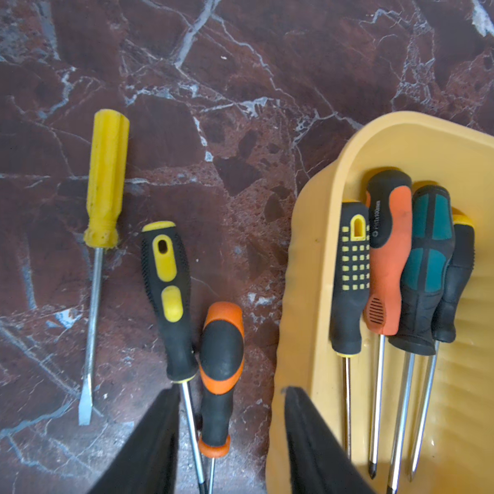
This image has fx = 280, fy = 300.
The lateral offset of the slim orange-and-black screwdriver at pixel <221, 363> from the gripper fingertips is 0.5 cm left.
The approach-axis offset between the TCP and the slim orange-and-black screwdriver at pixel <221, 363> is 4.6 cm.
